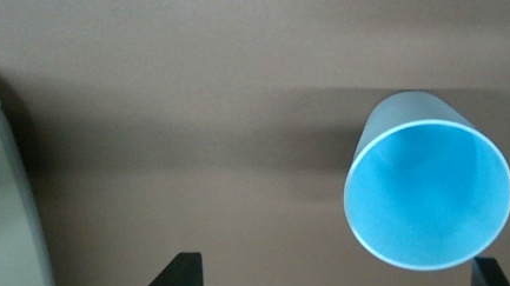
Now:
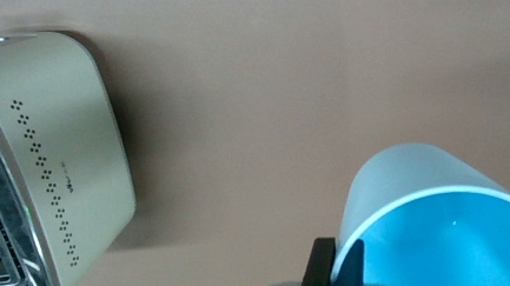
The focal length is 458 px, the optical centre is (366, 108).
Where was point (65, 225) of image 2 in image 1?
out of view
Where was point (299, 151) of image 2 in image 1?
out of view
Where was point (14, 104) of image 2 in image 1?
out of view
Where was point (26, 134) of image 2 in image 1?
out of view
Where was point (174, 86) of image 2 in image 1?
[152, 176]
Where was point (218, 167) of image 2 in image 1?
out of view
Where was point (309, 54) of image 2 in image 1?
hidden
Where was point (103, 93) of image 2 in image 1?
[13, 183]
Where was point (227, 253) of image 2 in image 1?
out of view
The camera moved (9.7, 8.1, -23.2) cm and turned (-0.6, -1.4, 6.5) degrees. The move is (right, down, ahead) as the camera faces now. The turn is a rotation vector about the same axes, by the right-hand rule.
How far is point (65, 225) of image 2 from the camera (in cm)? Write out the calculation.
Same point in image 1: out of view, so can't triangulate
Depth by eye ≈ 42.0 cm
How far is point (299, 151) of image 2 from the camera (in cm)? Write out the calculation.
Same point in image 1: out of view, so can't triangulate
Depth by eye ≈ 55.8 cm
